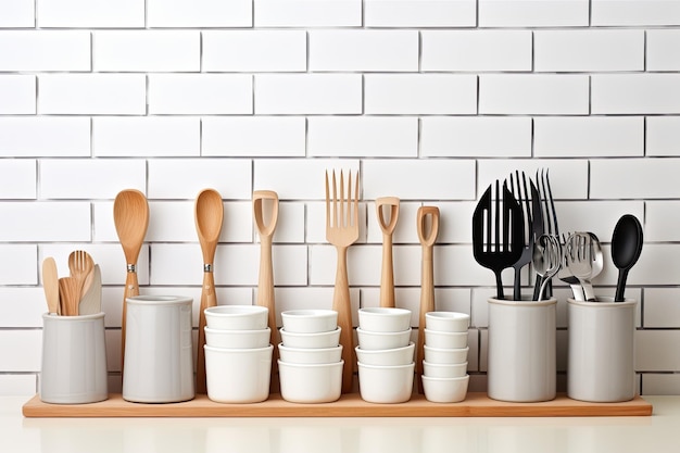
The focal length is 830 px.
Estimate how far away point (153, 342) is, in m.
1.358
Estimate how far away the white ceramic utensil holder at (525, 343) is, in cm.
137.5
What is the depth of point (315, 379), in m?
1.365
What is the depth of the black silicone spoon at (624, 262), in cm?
143.3
